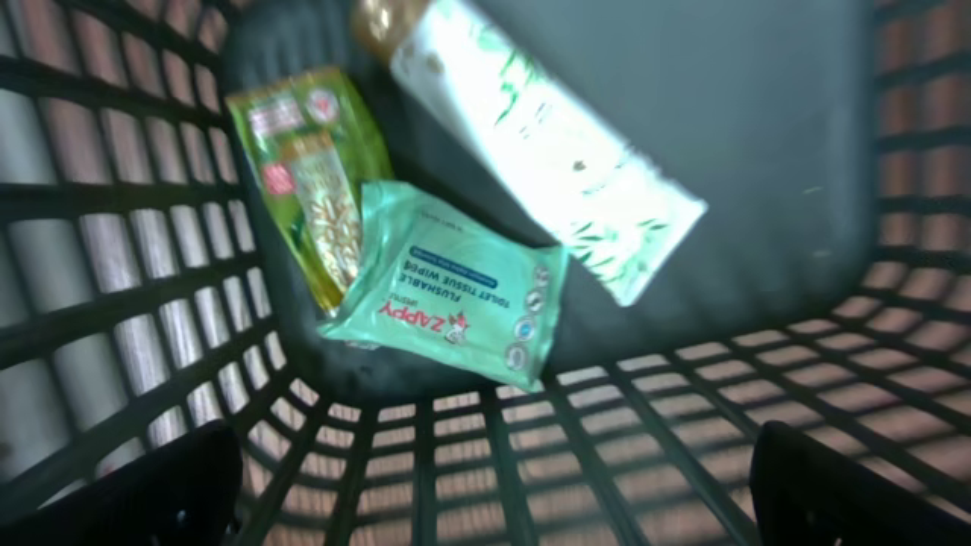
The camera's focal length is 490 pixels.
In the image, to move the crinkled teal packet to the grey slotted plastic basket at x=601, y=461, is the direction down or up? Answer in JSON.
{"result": "down"}
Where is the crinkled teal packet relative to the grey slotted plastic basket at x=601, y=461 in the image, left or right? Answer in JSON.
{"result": "left"}
